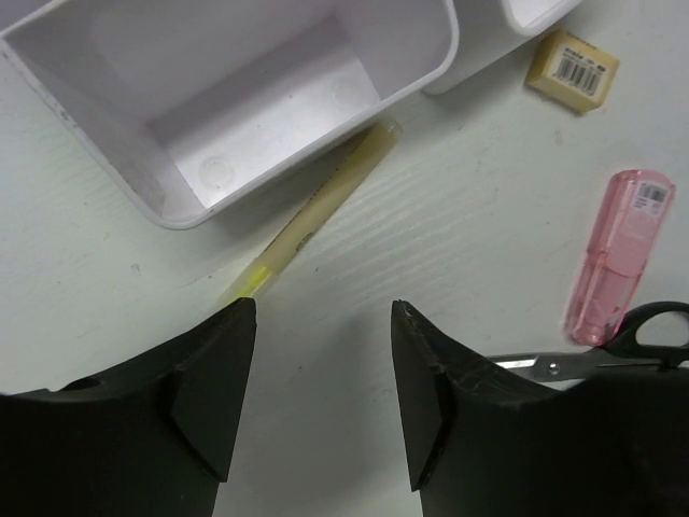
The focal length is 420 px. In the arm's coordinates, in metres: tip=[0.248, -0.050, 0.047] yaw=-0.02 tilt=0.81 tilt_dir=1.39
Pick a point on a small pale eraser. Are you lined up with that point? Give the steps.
Small pale eraser: pixel (571, 70)
Where the gripper would land if lowered vertically: (310, 292)
Offset right in the image ≈ 0.110 m
Offset up in the image ≈ 0.096 m
Image right, in the arm's axes = (cos(yaw), sin(yaw)) = (cos(-0.02), sin(-0.02)) = (1.000, -0.020)
Image up, in the arm's axes = (-sin(yaw), cos(yaw)) = (0.020, 1.000)
Move = offset right × image right + offset up × image up = 0.110 × (1.000, -0.020) + 0.096 × (0.020, 1.000) = (0.112, 0.094) m
New position = tip + move = (0.248, -0.050) + (0.112, 0.094) = (0.360, 0.044) m
Distance to move = √(0.112² + 0.094²) = 0.146 m
Lined up (within 0.02 m)? 0.146 ≥ 0.02, so no
